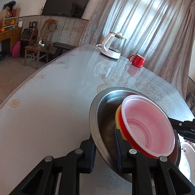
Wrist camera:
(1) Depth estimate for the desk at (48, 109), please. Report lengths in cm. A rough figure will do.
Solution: approx. 19 cm
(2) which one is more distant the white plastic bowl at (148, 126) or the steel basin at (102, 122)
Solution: the white plastic bowl
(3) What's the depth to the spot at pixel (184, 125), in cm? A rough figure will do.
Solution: approx. 12 cm
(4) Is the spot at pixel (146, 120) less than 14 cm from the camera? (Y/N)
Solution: N
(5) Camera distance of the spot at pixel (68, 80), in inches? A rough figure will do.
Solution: approx. 11 in
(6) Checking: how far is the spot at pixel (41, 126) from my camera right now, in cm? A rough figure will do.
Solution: approx. 16 cm
